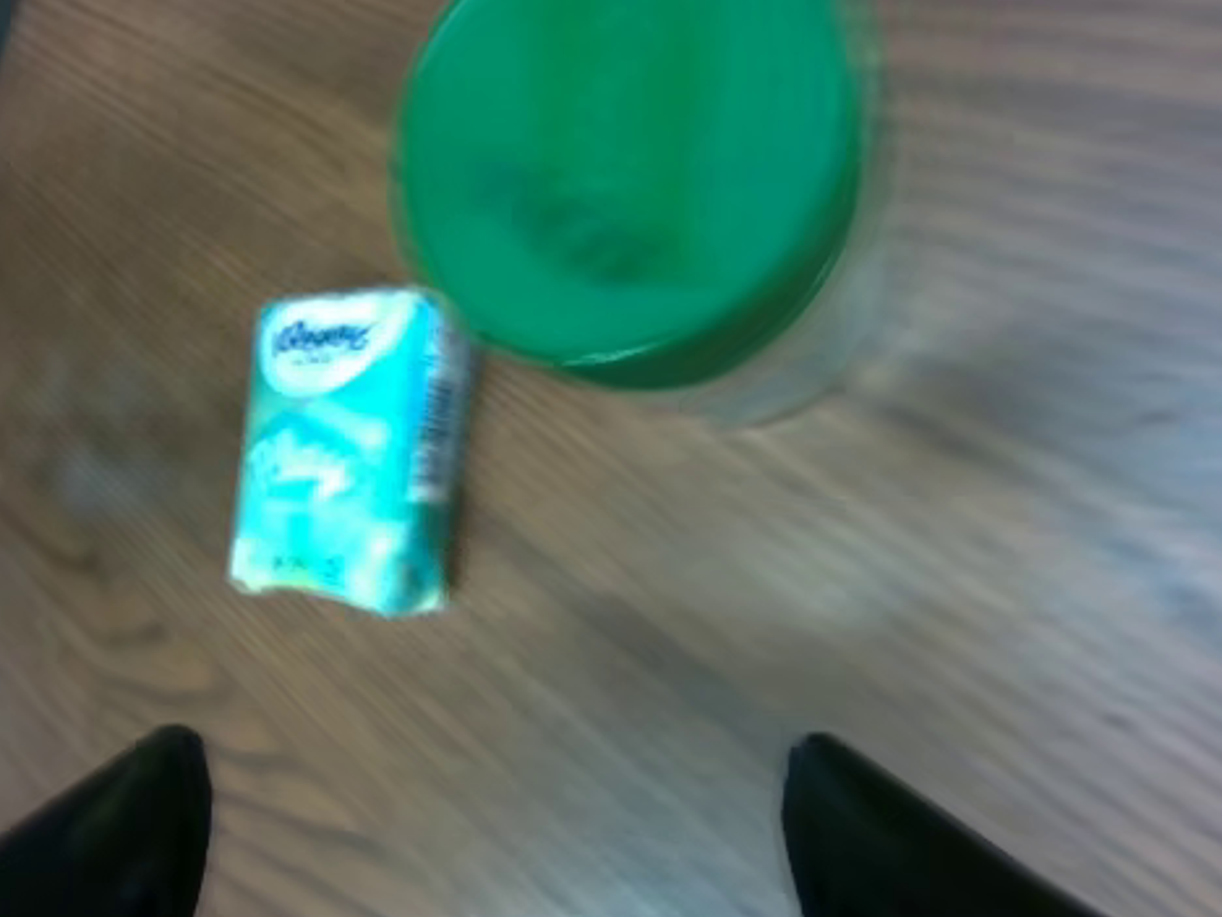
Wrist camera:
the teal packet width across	5.0cm
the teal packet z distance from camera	19.4cm
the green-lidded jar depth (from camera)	10.8cm
